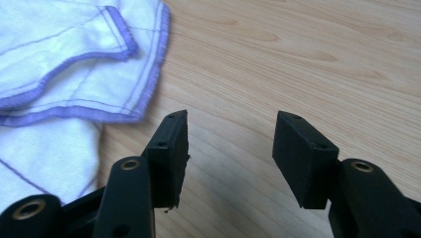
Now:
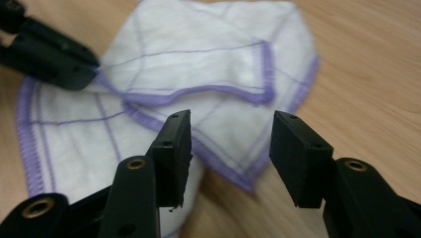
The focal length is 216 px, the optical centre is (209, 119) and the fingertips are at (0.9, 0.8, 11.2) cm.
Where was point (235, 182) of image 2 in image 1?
[123, 120]
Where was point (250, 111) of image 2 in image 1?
[121, 67]
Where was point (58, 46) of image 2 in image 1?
out of view
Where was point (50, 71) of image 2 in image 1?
out of view
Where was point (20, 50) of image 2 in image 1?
out of view
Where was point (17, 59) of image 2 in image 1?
out of view
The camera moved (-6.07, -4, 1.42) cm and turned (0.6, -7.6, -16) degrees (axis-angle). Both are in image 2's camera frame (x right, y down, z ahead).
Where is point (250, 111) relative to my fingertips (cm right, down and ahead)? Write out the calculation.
In image 1: (121, 67)
Lens distortion: small
Without the rotation = (121, 67) rotated by (-0.6, 7.6, 16) degrees = (169, 54)
Shift in x = 169 − 250 = -81 px
Pixels from centre = 169 − 209 = -40 px
Depth = (focal length × move right − pixels from centre × move ahead) ÷ shift = (216 × (-6.07) − (-40) × 1.42) ÷ (-81) = (-1311.12 − (-56.8)) ÷ (-81) = -1254.32 ÷ (-81) = 15.5 cm
Right of the camera = (x − centre x) × depth ÷ focal length = (250 − 209) × 15.5 ÷ 216 = 2.9 cm
Down from the camera = (y − centre y) × depth ÷ focal length = (111 − 119) × 15.5 ÷ 216 = -0.6 cm
Offset = (right, down, depth) − fingertips = (2.9, -0.6, 15.5) − (0.9, 0.8, 11.2) = (2.0, -1.4, 4.3) cm
Is that point where the fingertips would close? no
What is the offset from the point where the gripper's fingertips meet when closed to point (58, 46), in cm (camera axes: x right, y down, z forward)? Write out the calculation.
In image 1: out of view, so can't triangulate
Depth by eye ≈ 13.8 cm
Right of the camera ≈ -9.8 cm
Down from the camera ≈ -4.8 cm
Offset = (right, down, depth) − fingertips = (-9.8, -4.8, 13.8) − (0.9, 0.8, 11.2) = (-10.7, -5.6, 2.6) cm
Is that point where the fingertips would close? no
